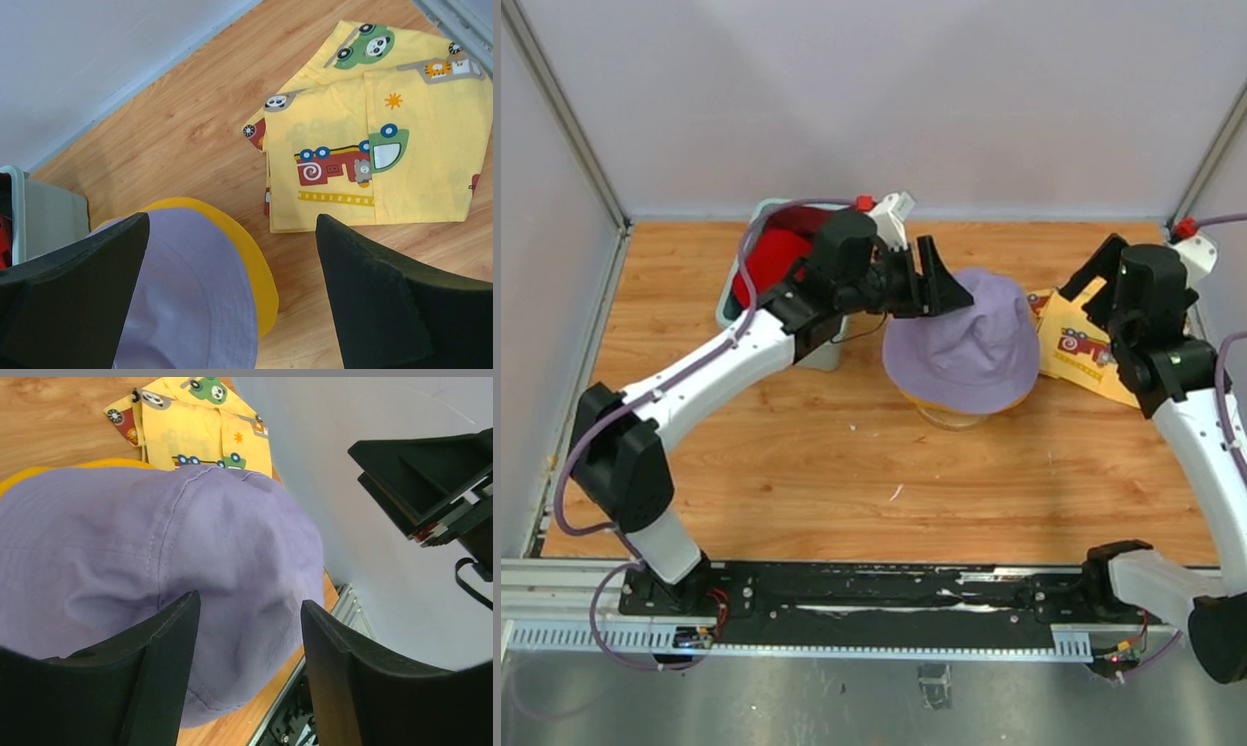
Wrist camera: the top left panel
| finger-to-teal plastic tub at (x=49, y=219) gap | 43.7 centimeters |
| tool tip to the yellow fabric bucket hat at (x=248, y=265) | 17.1 centimeters |
